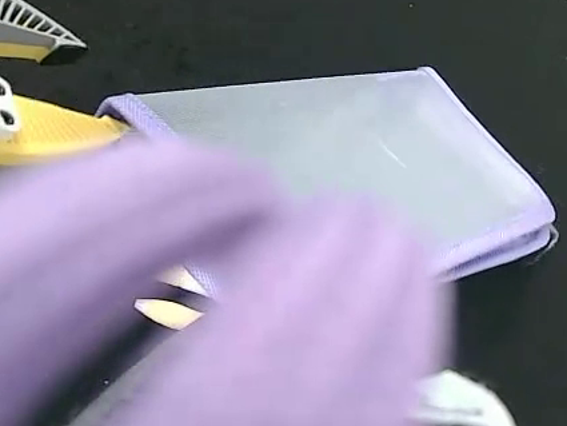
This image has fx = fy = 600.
1. Estimate how far from the lens point (520, 353) is.
The camera is separated from point (520, 353) by 32.4 centimeters.
2. Give me the depth of point (562, 242).
From the lens, point (562, 242) is about 35.8 centimeters away.
3. Can you tell how far point (184, 59) is from the camera?
Point (184, 59) appears at a camera distance of 32.5 centimeters.
4. camera to point (500, 298) distance pls
Point (500, 298) sits 33.2 centimeters from the camera.
5. When you look at this picture and think about how far things are from the camera, which would you say is nearer, point (564, 255) or point (556, 34)?
In this photo, of point (564, 255) and point (556, 34), the one closer to the camera is point (564, 255).
